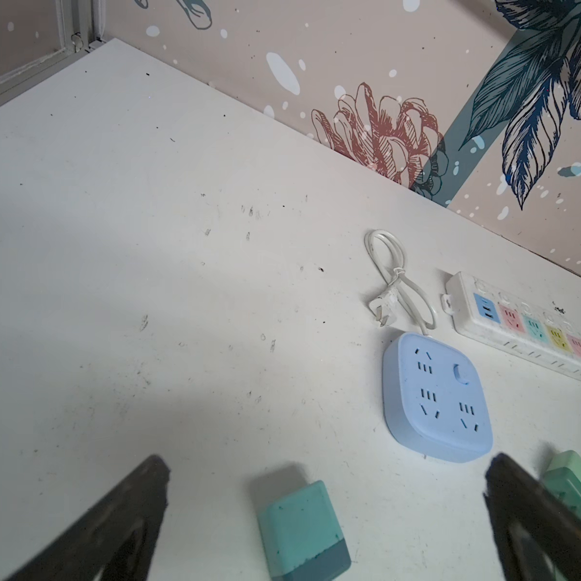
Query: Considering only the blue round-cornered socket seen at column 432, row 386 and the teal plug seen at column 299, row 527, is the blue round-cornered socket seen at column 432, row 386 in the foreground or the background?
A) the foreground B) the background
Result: B
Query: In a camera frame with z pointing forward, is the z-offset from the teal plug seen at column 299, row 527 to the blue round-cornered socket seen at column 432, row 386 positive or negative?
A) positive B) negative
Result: A
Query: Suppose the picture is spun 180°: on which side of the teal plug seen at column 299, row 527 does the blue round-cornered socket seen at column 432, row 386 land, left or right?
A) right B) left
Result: B
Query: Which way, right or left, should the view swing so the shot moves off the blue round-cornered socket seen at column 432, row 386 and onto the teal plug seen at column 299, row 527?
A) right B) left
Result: B
